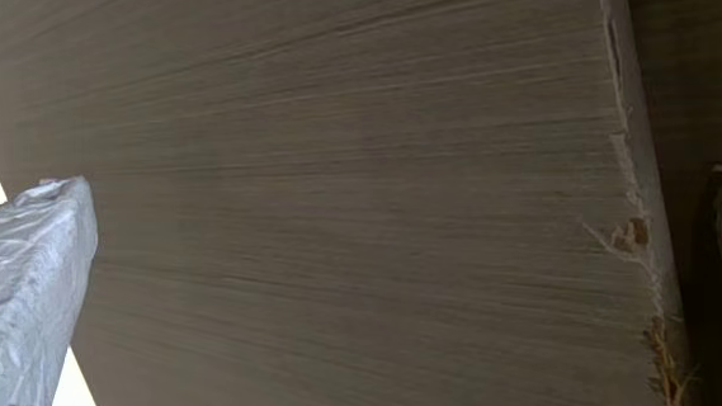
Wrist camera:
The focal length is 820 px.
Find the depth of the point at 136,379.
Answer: 263 mm
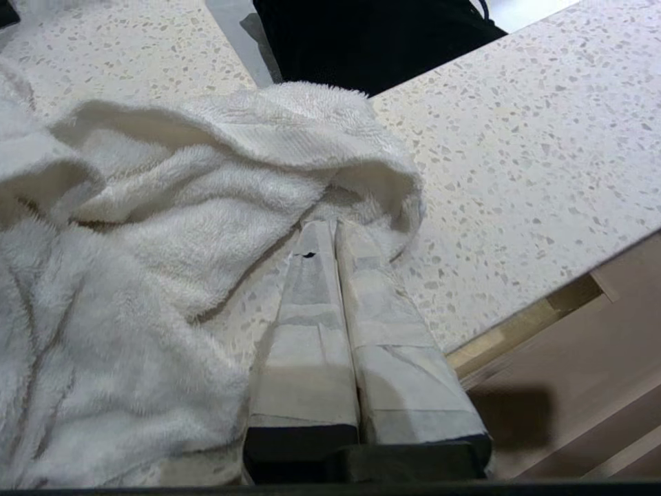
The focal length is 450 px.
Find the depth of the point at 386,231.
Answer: 199 mm
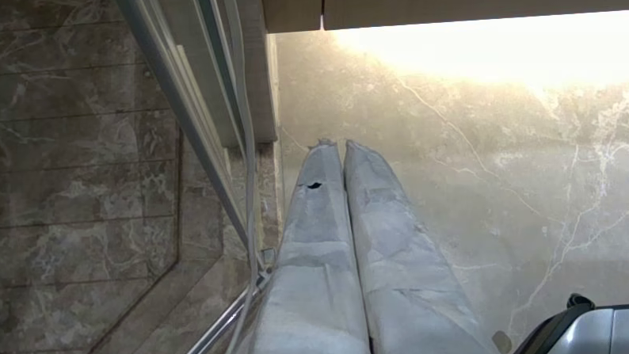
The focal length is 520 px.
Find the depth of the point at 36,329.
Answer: 191 mm
